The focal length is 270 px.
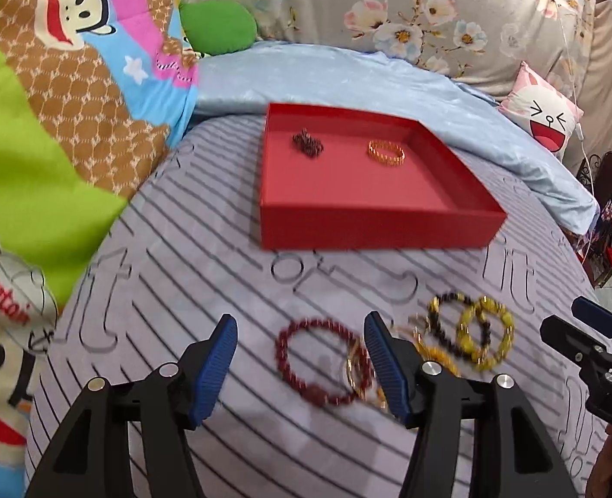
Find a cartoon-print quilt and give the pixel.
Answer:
(39, 118)

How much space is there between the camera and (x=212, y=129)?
361mm

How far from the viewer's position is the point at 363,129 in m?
0.374

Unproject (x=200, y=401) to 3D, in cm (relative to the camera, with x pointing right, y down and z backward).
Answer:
(-3.2, 4.7, -6.7)

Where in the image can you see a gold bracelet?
(386, 152)

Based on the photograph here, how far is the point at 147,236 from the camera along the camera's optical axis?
209 millimetres

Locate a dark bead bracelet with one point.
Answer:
(307,142)

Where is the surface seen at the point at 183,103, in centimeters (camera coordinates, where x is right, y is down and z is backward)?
(-20.1, -24.2, -36.0)

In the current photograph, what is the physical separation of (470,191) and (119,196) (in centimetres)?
40.9

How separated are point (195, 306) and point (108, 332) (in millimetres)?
73

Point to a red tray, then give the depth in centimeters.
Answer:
(368,230), 20.6 centimeters

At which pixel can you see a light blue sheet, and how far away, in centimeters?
[385,83], 58.8 centimeters

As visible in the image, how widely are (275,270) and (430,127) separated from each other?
1.299 ft

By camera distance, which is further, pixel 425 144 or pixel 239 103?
pixel 239 103

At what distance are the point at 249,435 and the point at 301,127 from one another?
37.5cm

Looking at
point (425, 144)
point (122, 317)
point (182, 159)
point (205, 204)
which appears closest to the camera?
point (122, 317)

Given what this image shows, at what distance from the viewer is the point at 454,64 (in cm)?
85.8

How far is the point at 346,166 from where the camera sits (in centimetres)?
31.9

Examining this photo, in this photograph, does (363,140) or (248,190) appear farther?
(363,140)

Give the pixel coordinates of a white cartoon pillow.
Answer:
(545, 109)

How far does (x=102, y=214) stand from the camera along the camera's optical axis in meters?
0.225

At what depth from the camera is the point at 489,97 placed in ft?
2.819

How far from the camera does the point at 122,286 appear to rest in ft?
0.567
